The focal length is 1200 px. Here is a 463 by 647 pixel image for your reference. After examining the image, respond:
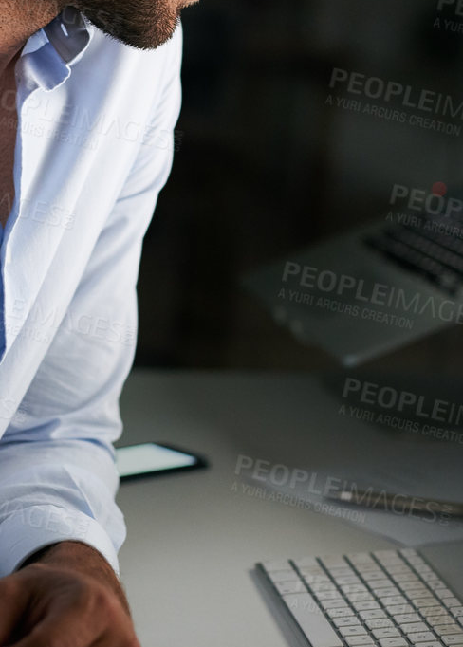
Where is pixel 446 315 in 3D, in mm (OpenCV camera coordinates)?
(260, -11, 1462)

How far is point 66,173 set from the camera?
113cm

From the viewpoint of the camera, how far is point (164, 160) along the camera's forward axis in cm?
132

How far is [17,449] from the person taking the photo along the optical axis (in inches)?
45.8

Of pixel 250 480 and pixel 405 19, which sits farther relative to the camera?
pixel 405 19

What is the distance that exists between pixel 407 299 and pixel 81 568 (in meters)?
0.73

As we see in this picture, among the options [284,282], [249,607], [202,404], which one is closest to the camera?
[249,607]

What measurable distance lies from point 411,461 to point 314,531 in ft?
0.67

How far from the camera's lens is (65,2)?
113 centimetres

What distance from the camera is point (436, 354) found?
332 cm

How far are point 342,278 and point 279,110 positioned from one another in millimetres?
1579

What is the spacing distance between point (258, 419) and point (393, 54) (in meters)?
2.00

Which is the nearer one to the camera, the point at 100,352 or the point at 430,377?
the point at 100,352

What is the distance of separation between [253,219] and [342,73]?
0.46 m

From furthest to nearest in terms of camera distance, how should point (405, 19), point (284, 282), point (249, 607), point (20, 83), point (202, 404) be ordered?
point (405, 19) → point (284, 282) → point (202, 404) → point (20, 83) → point (249, 607)

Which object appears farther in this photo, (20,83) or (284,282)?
(284,282)

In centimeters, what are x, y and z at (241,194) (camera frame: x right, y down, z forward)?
(3, -35, 322)

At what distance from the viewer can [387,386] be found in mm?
1414

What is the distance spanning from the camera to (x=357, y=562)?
95cm

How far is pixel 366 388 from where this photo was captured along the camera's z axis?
141 centimetres

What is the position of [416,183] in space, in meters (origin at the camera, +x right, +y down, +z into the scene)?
(0.50, -0.38, 3.21)

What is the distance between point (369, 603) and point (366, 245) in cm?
88

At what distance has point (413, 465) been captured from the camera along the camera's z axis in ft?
3.95
